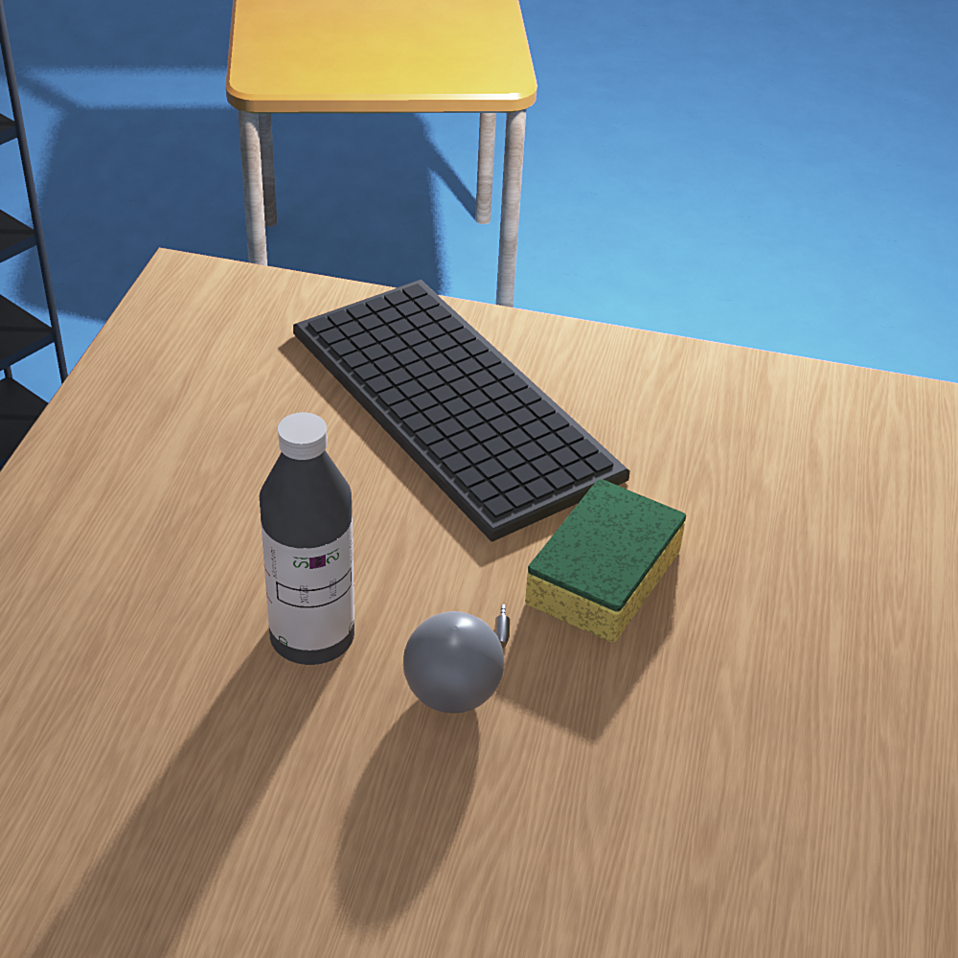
the depth at the plug near (502, 627) (inches)? Number only.
=> 42.4
Depth estimate for the ball near (453, 662), please. In inches, please. Number only.
=> 38.9
Depth estimate for the sponge near (604, 559), please. In inches, please. Number only.
=> 43.0
